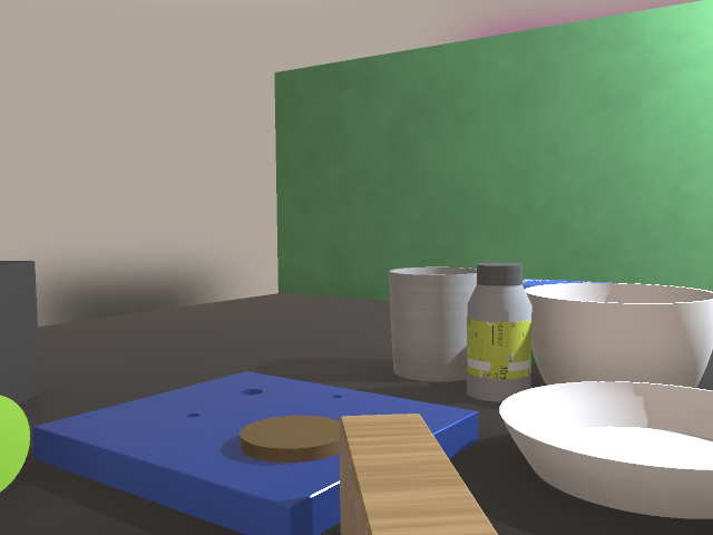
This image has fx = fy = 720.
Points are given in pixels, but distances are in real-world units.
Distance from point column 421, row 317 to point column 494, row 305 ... 71 mm
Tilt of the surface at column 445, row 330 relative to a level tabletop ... 88 deg
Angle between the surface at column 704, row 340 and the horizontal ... 81 deg
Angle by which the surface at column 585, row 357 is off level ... 76 deg
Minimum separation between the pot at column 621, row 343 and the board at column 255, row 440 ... 113 mm
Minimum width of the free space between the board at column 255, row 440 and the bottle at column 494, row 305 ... 78 mm
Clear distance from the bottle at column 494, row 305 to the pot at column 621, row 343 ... 7 mm
